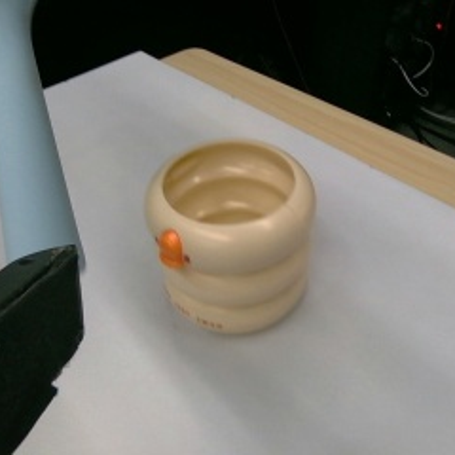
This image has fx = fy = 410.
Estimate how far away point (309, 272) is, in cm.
31.5
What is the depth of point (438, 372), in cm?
25.6
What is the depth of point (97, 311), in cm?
29.9
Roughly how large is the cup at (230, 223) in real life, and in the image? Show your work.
Real size ≈ 12.5 cm
Endpoints: (230, 141), (230, 332)
Apparent size = 332 − 141 = 191 px
